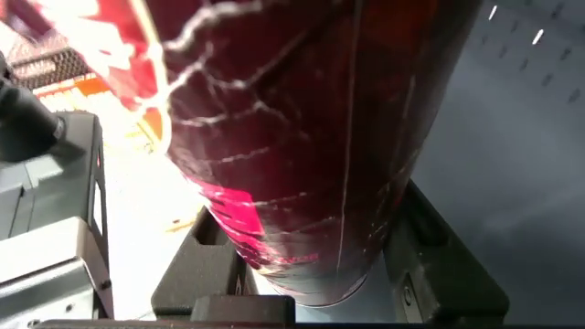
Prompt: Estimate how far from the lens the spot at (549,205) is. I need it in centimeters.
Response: Around 21.8 cm.

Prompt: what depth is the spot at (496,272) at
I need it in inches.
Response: Its depth is about 7.8 in.

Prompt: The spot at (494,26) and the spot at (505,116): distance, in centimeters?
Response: Just about 8.4 cm.

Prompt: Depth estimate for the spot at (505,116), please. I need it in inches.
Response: Estimated at 10.4 in.

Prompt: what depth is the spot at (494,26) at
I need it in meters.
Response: Looks like 0.271 m.

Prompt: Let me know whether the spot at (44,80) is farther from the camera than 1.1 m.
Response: Nope

